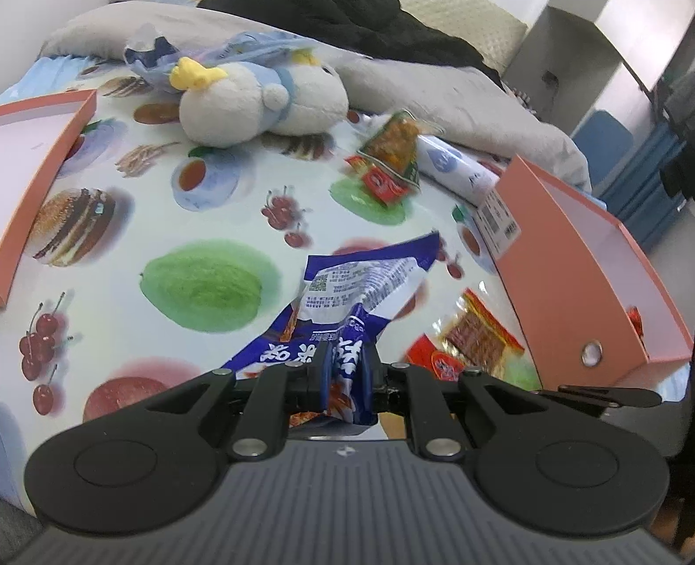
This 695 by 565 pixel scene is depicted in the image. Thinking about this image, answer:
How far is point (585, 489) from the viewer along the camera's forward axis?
1.51 inches

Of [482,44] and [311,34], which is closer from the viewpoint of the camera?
[311,34]

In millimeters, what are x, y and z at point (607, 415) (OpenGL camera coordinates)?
(151, -79, -135)

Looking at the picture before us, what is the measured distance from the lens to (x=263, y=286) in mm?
245

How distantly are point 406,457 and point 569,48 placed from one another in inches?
100.35

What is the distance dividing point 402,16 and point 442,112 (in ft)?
1.531

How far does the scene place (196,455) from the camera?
0.176 ft

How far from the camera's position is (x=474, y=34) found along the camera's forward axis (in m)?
1.419

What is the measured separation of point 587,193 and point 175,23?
1246 mm

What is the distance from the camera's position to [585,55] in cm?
129.8

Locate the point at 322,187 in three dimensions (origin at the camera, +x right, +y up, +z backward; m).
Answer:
(-0.028, 0.105, -0.354)

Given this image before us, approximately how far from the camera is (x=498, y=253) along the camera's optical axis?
38.6 cm

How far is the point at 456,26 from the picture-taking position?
1.387 metres

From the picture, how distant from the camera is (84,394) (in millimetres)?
142

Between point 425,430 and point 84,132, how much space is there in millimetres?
442

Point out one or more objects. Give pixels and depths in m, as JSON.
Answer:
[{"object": "fruit-print bedspread", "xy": [208, 243], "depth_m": 0.250}]

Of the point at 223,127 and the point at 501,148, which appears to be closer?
the point at 223,127

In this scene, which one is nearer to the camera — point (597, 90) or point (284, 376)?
point (284, 376)
